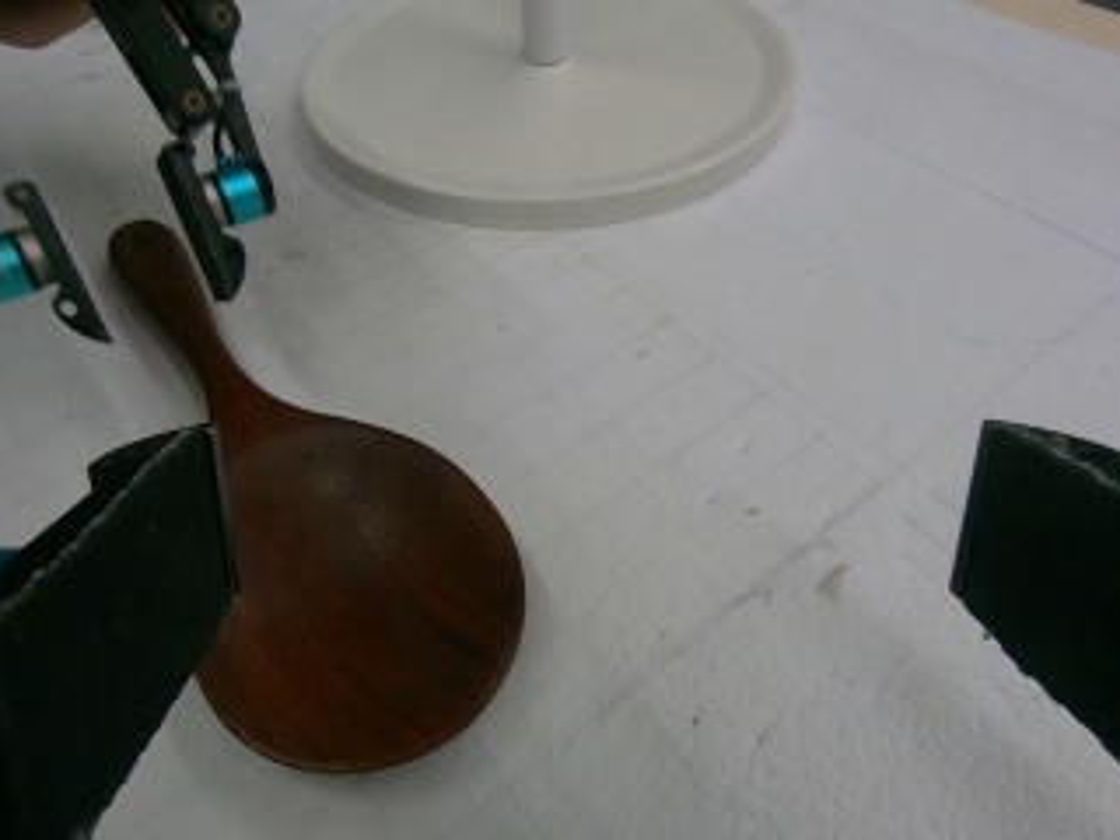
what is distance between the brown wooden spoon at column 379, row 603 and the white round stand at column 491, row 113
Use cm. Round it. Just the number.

21

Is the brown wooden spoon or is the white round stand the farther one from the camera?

white round stand

